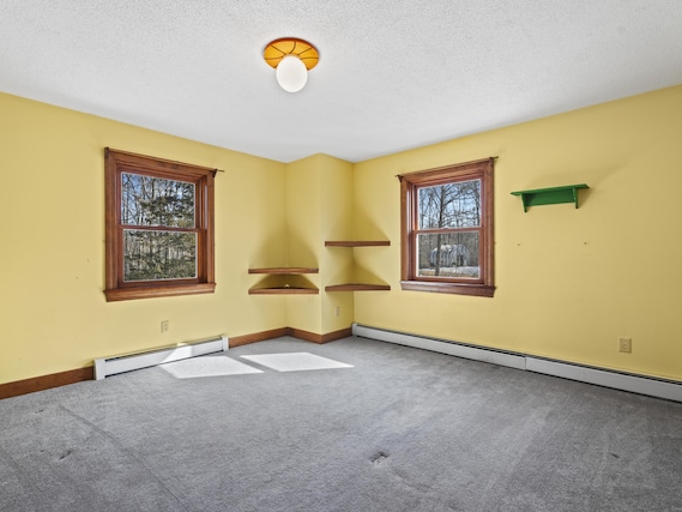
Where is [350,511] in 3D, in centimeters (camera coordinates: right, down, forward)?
(4, 115, 160)

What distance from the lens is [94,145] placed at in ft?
10.7

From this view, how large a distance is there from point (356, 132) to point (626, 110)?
237 centimetres

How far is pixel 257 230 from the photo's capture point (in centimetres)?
468

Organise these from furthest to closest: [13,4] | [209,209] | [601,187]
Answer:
[209,209], [601,187], [13,4]

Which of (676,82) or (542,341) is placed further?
(542,341)

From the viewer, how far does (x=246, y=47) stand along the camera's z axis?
2.24 m

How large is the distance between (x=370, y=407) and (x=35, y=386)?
9.26 ft

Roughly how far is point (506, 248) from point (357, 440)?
8.30 ft

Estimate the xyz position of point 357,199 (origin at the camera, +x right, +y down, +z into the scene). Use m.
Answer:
(0.23, -0.80, 5.05)

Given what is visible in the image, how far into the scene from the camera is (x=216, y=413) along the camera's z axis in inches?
101

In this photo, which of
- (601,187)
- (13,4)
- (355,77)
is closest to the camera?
(13,4)

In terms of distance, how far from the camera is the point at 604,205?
3173 mm

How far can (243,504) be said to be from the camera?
164 cm

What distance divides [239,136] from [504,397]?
361 cm

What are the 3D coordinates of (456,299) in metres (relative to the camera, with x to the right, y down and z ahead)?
(1.31, 0.49, 4.11)

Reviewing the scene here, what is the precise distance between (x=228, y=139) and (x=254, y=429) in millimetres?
3080

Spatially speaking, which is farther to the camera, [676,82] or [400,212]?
[400,212]

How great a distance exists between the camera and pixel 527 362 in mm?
3541

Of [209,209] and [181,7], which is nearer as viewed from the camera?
[181,7]

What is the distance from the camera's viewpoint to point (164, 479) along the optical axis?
1806 millimetres

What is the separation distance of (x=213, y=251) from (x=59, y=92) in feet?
6.67

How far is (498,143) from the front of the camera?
3783 mm
